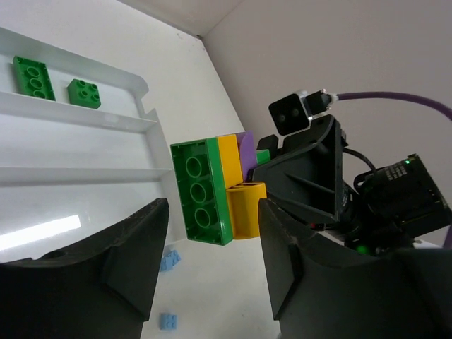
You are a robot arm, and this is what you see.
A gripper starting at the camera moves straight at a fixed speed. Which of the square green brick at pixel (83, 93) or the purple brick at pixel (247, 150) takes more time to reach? The square green brick.
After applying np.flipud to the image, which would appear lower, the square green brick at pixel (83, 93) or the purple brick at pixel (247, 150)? The square green brick.
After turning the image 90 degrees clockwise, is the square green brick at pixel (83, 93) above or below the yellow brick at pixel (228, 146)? Above.
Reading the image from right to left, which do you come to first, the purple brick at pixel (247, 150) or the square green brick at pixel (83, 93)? The purple brick.
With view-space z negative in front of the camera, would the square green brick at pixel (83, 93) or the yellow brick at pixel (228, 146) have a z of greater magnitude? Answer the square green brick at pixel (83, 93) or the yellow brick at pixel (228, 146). The square green brick.
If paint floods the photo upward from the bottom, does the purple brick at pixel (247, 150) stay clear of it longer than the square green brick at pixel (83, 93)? No.
